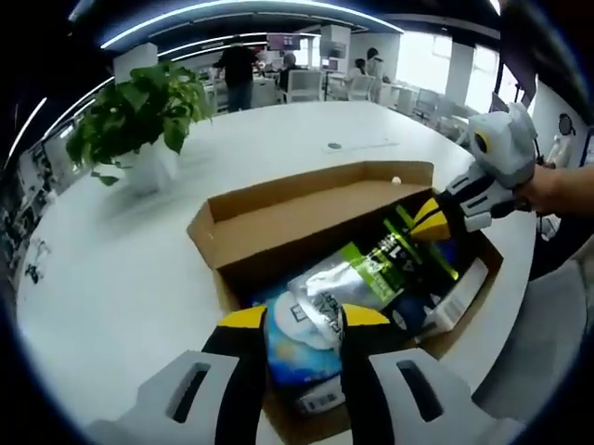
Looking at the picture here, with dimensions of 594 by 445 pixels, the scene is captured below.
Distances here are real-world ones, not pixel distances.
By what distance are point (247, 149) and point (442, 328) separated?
0.550 meters

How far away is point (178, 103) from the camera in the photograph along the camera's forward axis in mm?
317

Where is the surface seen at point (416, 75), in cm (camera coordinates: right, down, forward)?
(293.2, -380.4, 341.8)

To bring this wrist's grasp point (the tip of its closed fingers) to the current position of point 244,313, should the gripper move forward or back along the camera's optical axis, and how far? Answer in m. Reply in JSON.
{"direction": "back", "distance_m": 0.026}

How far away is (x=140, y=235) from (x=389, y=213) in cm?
41.8

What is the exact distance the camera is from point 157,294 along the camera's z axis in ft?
0.673

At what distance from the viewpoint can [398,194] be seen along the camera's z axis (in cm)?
23.6

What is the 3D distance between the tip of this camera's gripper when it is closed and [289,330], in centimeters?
6.6

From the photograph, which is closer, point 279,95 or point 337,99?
point 279,95

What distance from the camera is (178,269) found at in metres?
0.238

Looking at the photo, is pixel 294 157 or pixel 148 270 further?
pixel 294 157

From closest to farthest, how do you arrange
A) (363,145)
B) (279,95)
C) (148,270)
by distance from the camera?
(148,270) < (363,145) < (279,95)

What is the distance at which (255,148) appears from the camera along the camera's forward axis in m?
0.496

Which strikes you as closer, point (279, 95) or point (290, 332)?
point (290, 332)

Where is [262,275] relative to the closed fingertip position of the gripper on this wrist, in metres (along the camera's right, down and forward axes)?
(-0.037, 0.002, 0.055)

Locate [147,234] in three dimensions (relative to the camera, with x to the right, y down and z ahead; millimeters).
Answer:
(-293, 24, 279)

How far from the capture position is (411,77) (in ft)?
11.659

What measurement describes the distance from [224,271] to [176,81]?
0.441m

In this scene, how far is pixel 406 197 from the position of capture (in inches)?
8.67

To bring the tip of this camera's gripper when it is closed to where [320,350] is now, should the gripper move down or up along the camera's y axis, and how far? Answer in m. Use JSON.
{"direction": "down", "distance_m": 0.068}

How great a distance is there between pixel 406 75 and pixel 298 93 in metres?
3.883

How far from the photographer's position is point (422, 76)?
10.777 feet

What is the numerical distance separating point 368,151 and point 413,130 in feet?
1.423

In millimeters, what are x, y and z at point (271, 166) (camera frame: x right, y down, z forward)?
(-74, -124, 428)

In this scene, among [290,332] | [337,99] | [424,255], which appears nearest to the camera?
[290,332]

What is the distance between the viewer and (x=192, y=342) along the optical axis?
169 millimetres

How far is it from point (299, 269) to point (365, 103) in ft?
3.959
